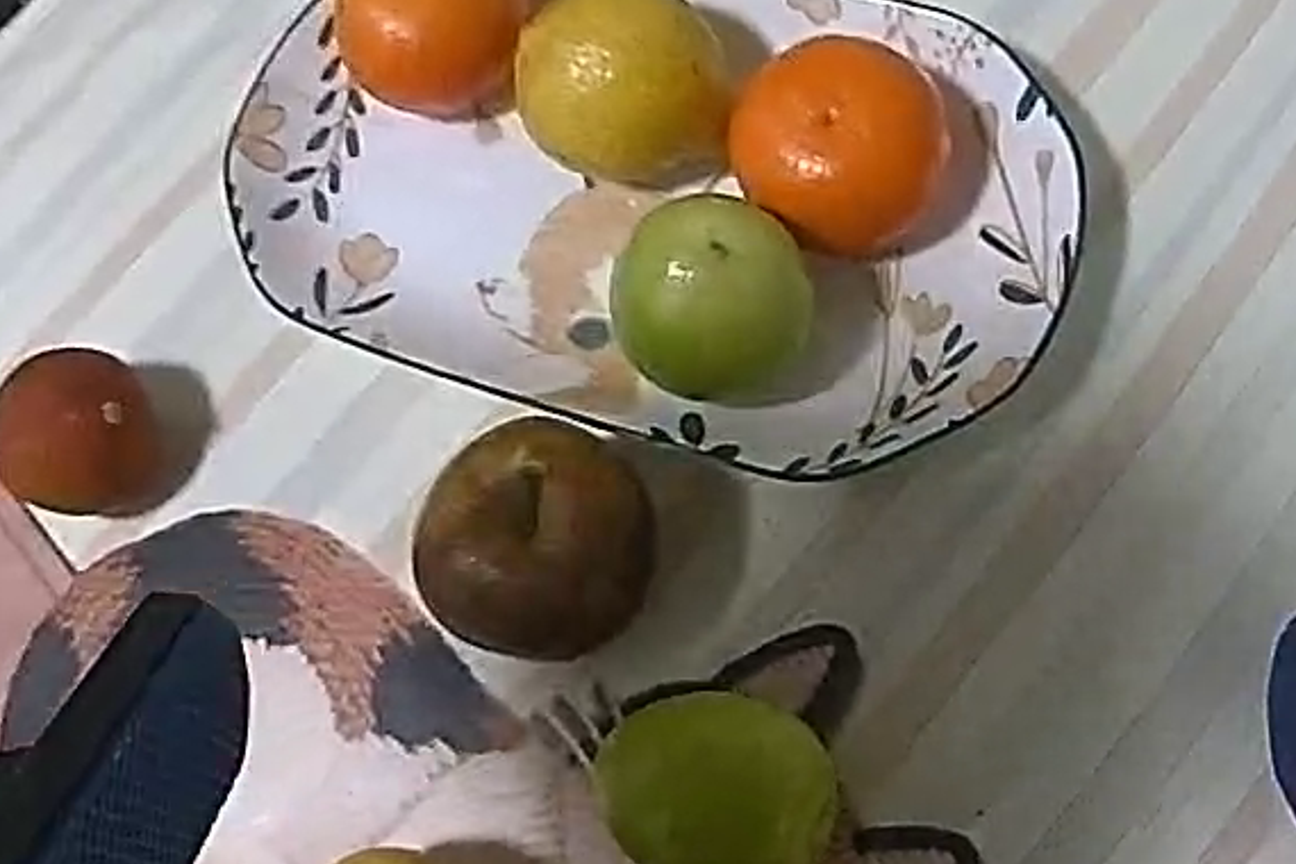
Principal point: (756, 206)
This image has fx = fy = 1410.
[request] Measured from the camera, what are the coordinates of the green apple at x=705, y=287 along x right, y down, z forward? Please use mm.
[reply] (-12, 15, 361)
